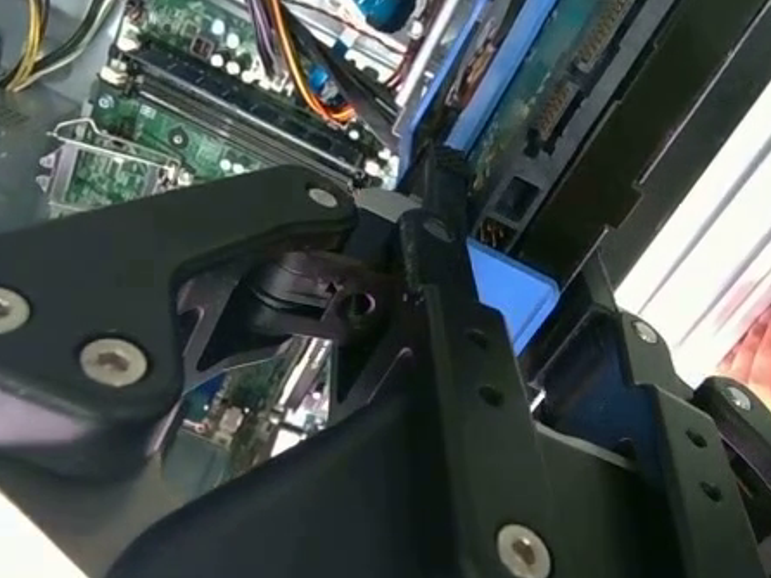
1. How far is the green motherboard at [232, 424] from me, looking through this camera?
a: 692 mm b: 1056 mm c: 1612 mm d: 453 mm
d: 453 mm
